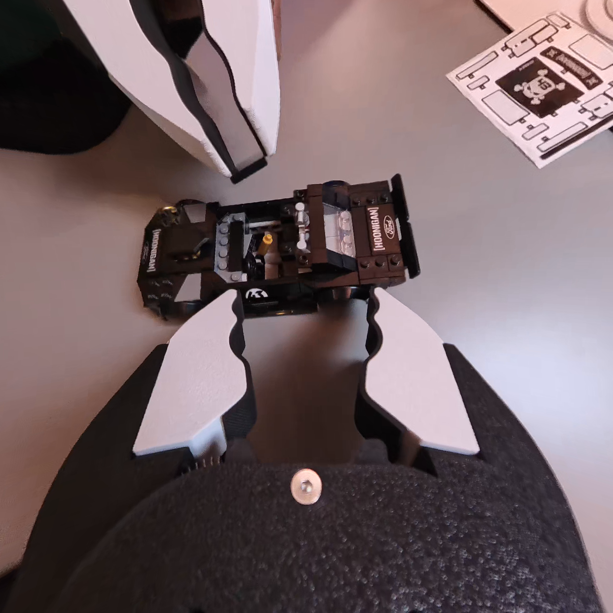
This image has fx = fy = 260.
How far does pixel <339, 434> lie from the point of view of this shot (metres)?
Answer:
~0.141 metres
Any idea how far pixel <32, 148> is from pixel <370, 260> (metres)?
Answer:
~0.318 metres
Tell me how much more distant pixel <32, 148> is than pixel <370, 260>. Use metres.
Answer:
~0.091 metres
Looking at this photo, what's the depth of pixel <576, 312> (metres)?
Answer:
~0.145 metres
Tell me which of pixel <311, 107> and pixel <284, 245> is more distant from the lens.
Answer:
Pixel <311, 107>
